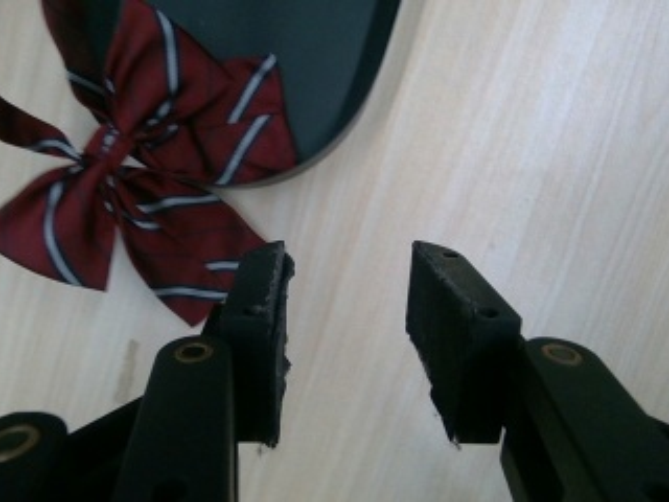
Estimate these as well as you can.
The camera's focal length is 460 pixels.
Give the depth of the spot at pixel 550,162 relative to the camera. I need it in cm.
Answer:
It's 23.7 centimeters away.
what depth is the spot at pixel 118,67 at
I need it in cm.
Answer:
The depth is 19.5 centimeters.
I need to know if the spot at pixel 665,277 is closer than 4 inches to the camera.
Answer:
no
